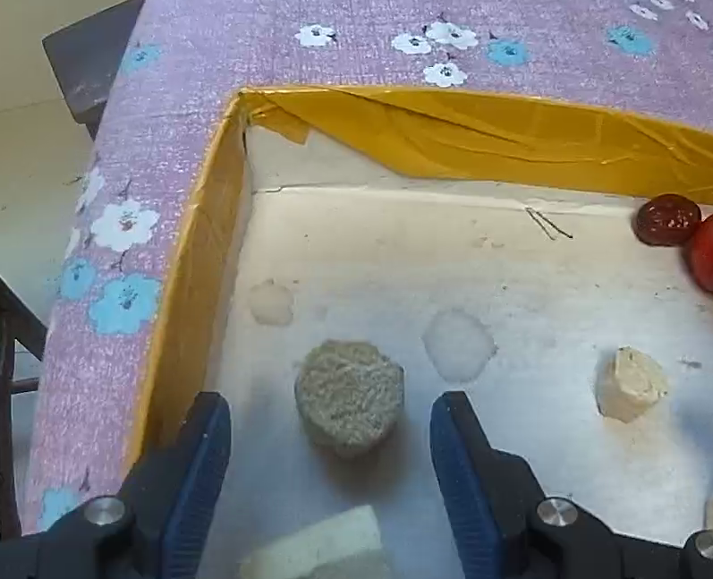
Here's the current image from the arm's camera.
(1) Quick one: depth of the white foam block located at (324,578), in m? Number only.
Solution: 0.101
(2) Please tell me the depth of the surface at (5,261) as seen from the camera. (in m) Number only.
Solution: 1.075
(3) Is the grey round foam plug located at (351,396) nearer to the point the photo was taken from than the surface at (394,121)?
Solution: yes
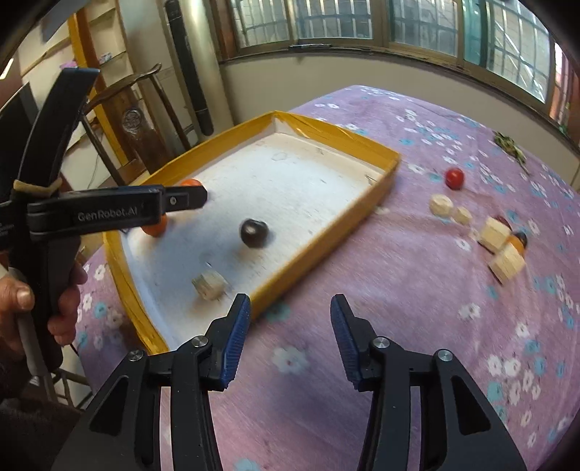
(4) Quick one: depth of the surface at (398,324), in m? Number only.
Solution: 0.152
(5) Please tell me the depth of the plum located at (255,233) as seen from the camera. (in m) Number only.
Solution: 0.203
(6) Is the surface at (214,370) nearer to the point the photo was taken from than the surface at (340,276)?
Solution: yes
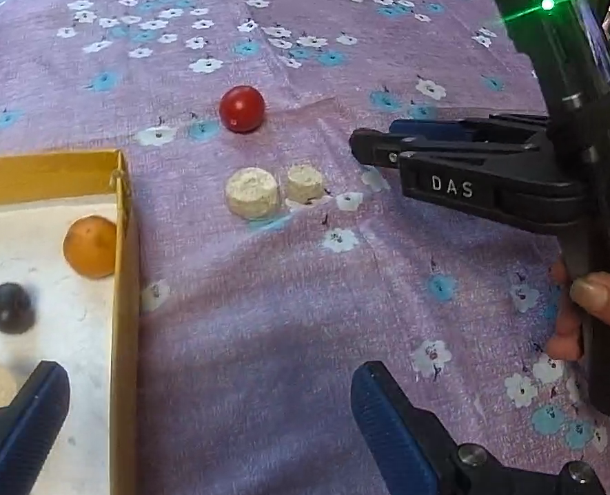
(7) Quick one: depth of the yellow tray located at (125,328), in m? Number only.
Solution: 0.161
(8) Please tell me the depth of the dark fruit located at (9,307) as seen from the camera. (in m) Number only.
Solution: 0.164
(9) Is the surface at (442,184) nearer to the point the photo was taken from than the surface at (290,292)?
Solution: yes
